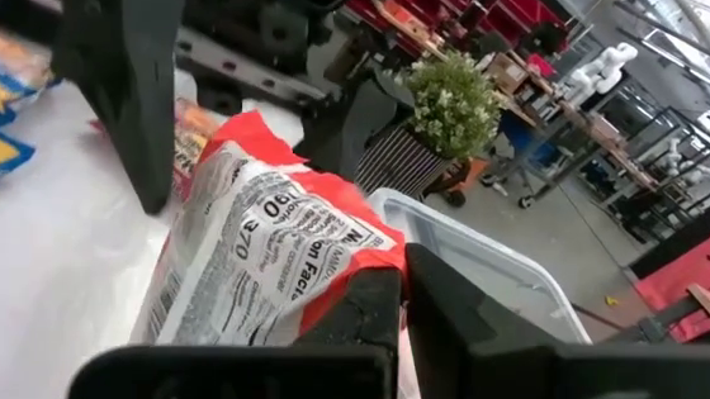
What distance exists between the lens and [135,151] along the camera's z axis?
0.125 metres

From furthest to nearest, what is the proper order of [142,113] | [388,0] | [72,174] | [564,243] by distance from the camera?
[564,243] → [388,0] → [72,174] → [142,113]

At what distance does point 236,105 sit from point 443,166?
0.418 metres

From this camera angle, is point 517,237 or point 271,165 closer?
point 271,165

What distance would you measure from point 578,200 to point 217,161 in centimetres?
582.3

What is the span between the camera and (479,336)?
0.199ft

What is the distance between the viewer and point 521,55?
12.431ft

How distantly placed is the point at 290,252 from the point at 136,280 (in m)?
0.266

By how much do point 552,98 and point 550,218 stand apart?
59.77 inches

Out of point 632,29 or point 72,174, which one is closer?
point 72,174

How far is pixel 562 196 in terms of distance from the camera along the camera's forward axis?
5120 mm

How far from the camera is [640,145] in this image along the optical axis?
4.879 m

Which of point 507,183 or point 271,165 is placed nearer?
point 271,165

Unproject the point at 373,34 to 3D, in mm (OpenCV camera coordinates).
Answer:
(138, -1240, 3056)

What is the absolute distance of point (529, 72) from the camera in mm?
3493

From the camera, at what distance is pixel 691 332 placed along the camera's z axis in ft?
7.340

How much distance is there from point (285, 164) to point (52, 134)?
0.340m

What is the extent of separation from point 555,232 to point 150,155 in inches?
178.71

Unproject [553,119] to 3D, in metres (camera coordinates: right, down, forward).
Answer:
(1.689, -0.681, 3.463)

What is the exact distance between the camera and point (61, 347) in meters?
0.258

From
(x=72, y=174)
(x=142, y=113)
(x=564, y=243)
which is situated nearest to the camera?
(x=142, y=113)

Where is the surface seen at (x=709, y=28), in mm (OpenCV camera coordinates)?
(3905, -1888, 4441)

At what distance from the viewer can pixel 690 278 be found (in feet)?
11.945
